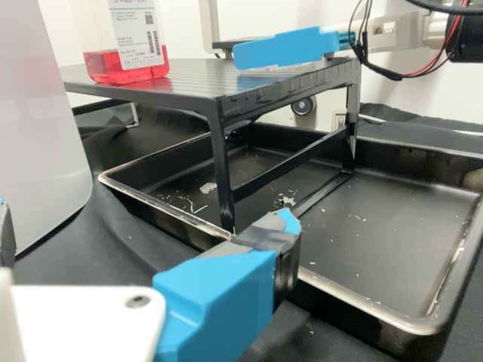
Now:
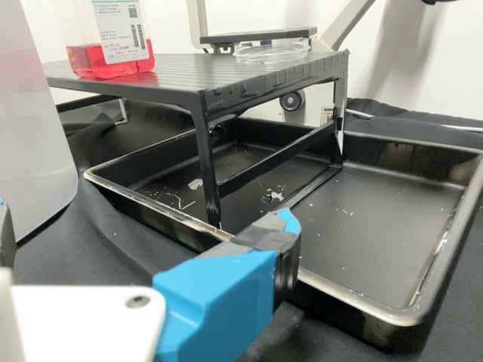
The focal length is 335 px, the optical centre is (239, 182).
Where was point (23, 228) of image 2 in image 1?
[41, 229]
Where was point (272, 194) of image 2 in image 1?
[283, 199]
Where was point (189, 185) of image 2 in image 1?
[201, 188]
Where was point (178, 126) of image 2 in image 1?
[189, 130]
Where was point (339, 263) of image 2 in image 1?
[353, 270]
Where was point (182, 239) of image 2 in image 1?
[195, 243]
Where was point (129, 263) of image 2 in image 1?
[143, 266]
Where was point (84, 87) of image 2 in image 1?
[100, 92]
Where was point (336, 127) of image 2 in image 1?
[348, 132]
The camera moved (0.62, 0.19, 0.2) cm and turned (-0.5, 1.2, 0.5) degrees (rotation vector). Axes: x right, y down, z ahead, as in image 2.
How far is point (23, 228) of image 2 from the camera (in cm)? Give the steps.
Match in image 1: (41, 229)
Lens distortion: small
Corrected for the turn = (41, 229) rotated by (0.5, -1.2, -0.5) degrees = (32, 228)
Disparity in x = 32 − 23 = 9 px, too small to triangulate
Depth ≈ 36.9 cm
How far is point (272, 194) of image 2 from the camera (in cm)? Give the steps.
Match in image 1: (283, 199)
Lens distortion: small
Corrected for the turn = (283, 199) rotated by (0.5, -1.2, -0.5) degrees = (276, 196)
Disparity in x = 276 − 272 = 4 px, too small to triangulate
Depth ≈ 40.9 cm
